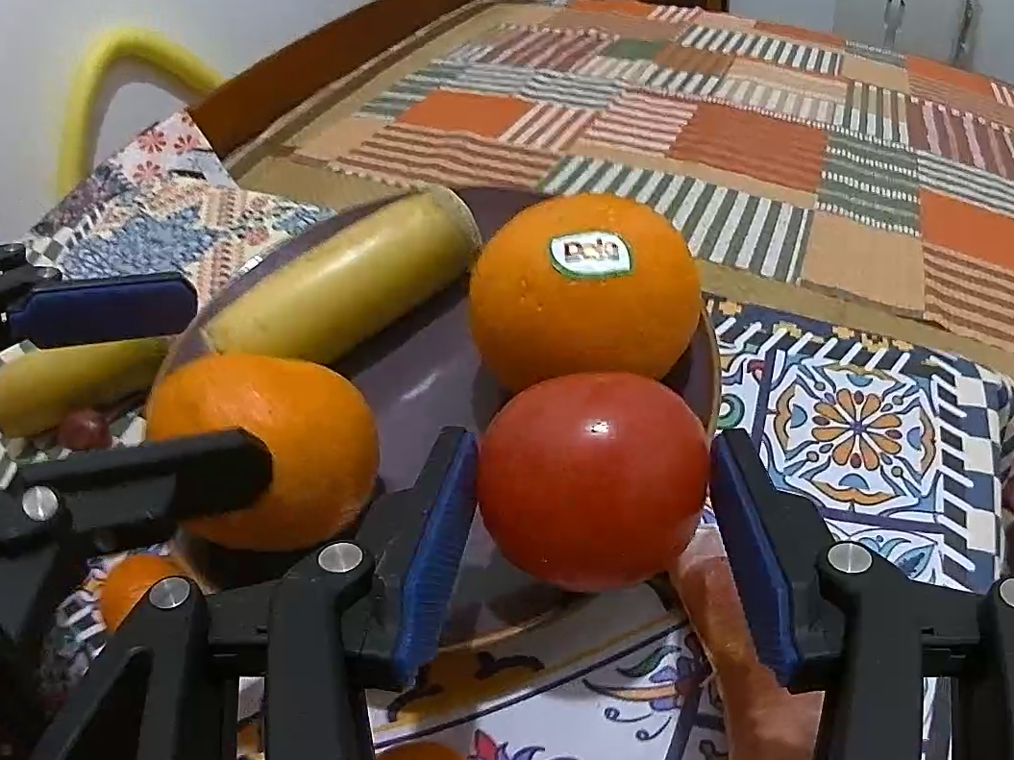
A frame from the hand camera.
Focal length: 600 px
the red tomato broader than 0.02 metres
Write 1 for yes and 0 for no. 1
Determine the distance from the red tomato @ (593,468) to the dark purple plate @ (422,377). In m, please. Digits only. 0.113
Which is more close to camera, the dark purple plate or the red tomato? red tomato
